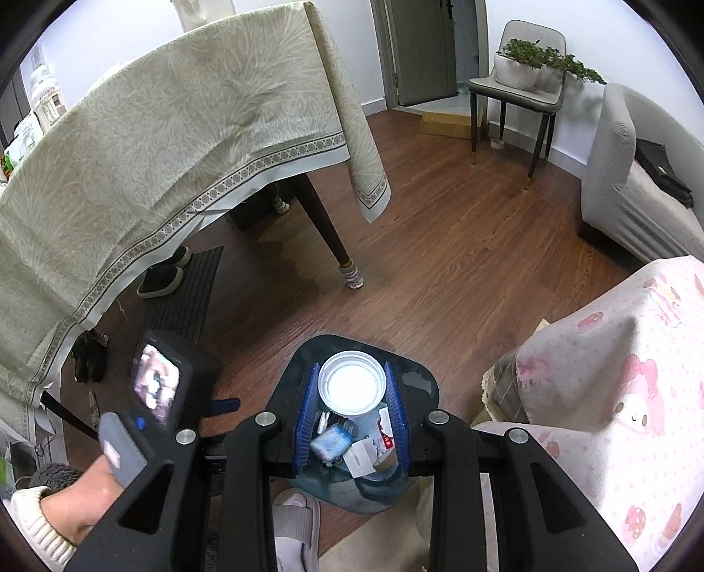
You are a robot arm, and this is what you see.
camera depth of the round white plastic cup - 12.5 cm.
grip width for the round white plastic cup - 3.2 cm.
